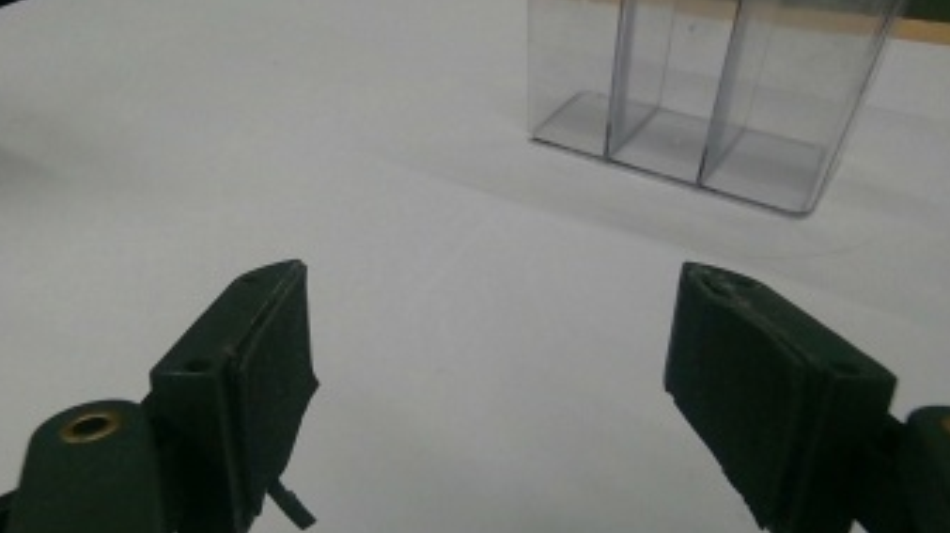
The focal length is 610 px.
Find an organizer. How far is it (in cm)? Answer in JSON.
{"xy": [706, 52], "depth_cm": 21.6}
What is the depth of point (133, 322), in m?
0.226
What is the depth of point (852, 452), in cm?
7.2
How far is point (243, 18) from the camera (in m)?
0.454
